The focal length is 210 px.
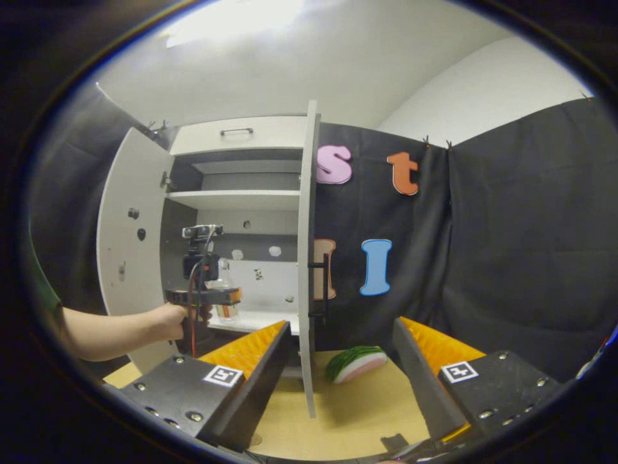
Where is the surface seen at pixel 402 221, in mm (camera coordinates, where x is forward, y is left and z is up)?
(958, -467, 63)

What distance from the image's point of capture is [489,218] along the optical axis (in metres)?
0.714

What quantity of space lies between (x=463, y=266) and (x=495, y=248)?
0.220 meters

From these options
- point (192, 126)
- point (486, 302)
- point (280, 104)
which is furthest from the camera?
point (280, 104)

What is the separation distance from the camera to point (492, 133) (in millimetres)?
659

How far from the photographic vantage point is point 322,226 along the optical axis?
924mm

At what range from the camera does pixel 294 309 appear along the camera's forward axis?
0.777 metres

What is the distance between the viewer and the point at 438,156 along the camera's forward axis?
1.020m

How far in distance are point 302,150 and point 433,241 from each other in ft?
2.697

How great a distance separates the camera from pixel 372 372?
0.687 meters

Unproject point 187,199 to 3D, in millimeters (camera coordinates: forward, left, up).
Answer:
(610, 418, 125)

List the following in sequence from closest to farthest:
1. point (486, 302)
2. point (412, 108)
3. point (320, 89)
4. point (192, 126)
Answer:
point (192, 126) < point (486, 302) < point (412, 108) < point (320, 89)

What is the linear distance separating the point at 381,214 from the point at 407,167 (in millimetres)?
362

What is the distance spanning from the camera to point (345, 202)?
0.942 m

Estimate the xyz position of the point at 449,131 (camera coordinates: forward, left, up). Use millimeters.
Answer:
(1093, -997, 865)

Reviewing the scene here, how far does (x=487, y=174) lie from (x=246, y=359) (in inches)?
47.71

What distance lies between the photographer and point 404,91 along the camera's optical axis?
5.406 ft

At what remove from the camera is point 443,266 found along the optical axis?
93.1cm

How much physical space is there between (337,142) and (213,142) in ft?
2.120

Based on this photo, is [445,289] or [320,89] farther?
[320,89]

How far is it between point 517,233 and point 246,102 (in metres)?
2.736

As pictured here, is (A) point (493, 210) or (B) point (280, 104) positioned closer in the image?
(A) point (493, 210)

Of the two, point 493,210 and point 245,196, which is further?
point 493,210
